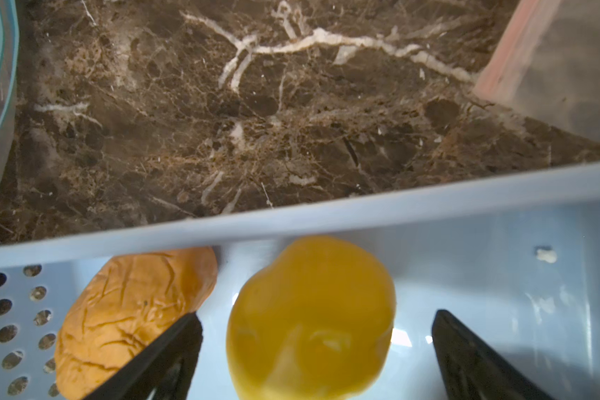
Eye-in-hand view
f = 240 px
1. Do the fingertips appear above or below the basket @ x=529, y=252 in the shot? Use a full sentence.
The fingertips appear below the basket @ x=529, y=252 in the shot.
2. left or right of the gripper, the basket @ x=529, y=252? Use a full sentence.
To reach the basket @ x=529, y=252, the hand has to go right.
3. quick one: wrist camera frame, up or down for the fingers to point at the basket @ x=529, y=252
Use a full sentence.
In my own camera frame, to point at the basket @ x=529, y=252 I have to go up.
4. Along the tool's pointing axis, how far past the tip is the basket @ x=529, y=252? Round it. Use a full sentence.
Looking down the gripper's axis, the fingertips are behind the basket @ x=529, y=252 by 3 cm.
